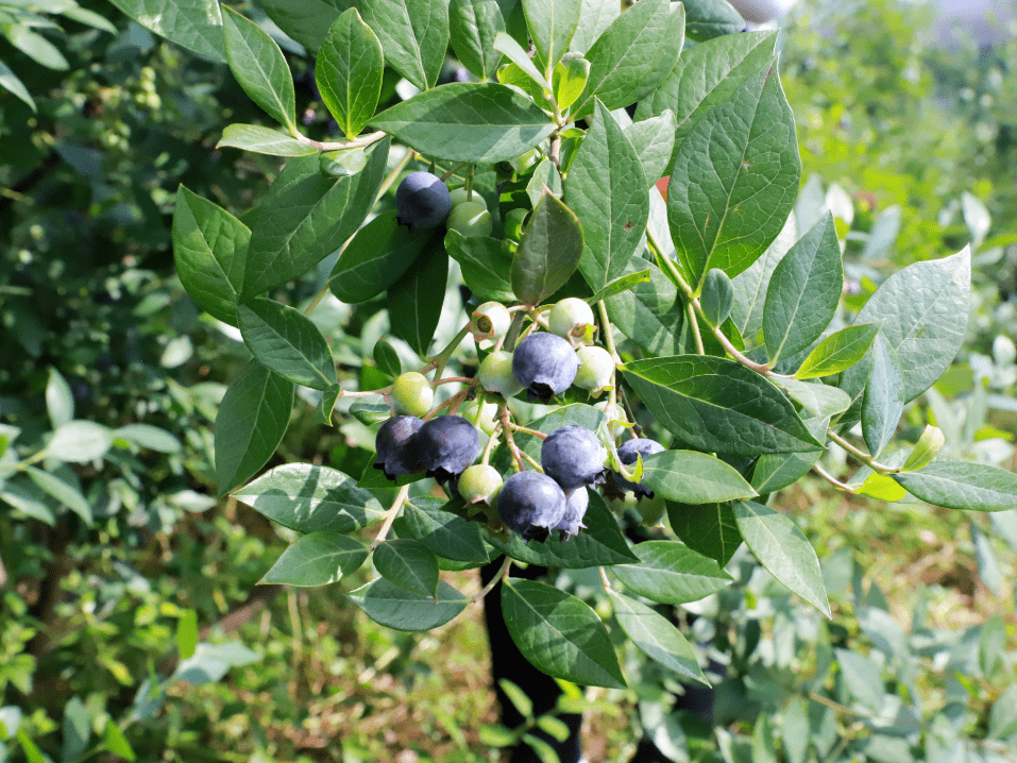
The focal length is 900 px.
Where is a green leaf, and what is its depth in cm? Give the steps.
Position in the image: (735, 179)
Edges: (697, 287), (774, 64)
Size in the image = sqrt((774 - 697)**2 + (287 - 64)**2) = 236 px
Physical size ~ 5.4 cm
Depth = focal length * physical size / size in the image = 900 * 5.4 / 236 = 20.6 cm
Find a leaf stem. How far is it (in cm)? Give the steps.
Position in the image: (391, 516)
Edges: (372, 550), (407, 485)
Size in the image = sqrt((407 - 372)**2 + (550 - 485)**2) = 74 px
Physical size ~ 2.0 cm
Depth = focal length * physical size / size in the image = 900 * 2.0 / 74 = 24.3 cm
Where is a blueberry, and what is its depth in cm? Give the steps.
Position in the image: (531, 504)
Edges: (505, 481), (556, 526)
Size in the image = sqrt((556 - 505)**2 + (526 - 481)**2) = 68 px
Physical size ~ 1.4 cm
Depth = focal length * physical size / size in the image = 900 * 1.4 / 68 = 18.5 cm
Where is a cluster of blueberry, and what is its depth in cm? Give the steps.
Position in the image: (503, 383)
Edges: (420, 172), (566, 536)
Size in the image = sqrt((566 - 420)**2 + (536 - 172)**2) = 392 px
Physical size ~ 8.5 cm
Depth = focal length * physical size / size in the image = 900 * 8.5 / 392 = 19.5 cm
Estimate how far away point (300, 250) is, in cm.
20.8
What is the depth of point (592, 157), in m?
0.200
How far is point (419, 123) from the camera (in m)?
0.198
